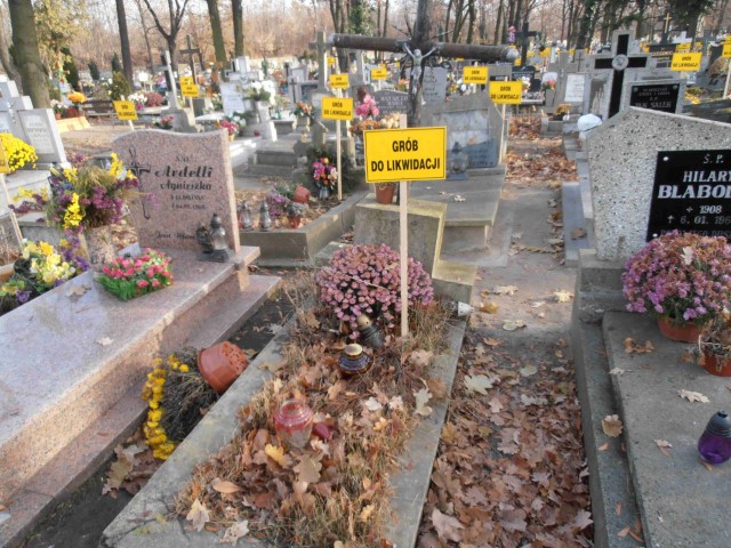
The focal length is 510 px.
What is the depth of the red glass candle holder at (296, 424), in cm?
197.8
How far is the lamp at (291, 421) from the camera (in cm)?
197.8
